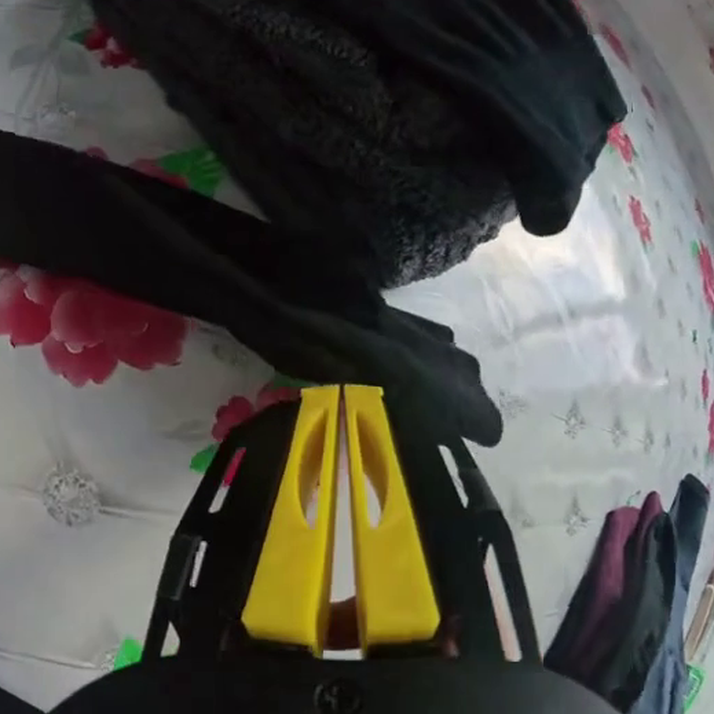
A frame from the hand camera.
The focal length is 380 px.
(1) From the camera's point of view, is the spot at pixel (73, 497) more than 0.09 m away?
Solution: yes
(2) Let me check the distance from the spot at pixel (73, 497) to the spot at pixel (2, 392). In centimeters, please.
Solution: 7.9 cm
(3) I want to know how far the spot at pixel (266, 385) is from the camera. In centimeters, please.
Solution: 25.3 cm
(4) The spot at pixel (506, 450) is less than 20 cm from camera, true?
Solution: no
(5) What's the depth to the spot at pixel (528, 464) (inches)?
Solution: 14.7 in
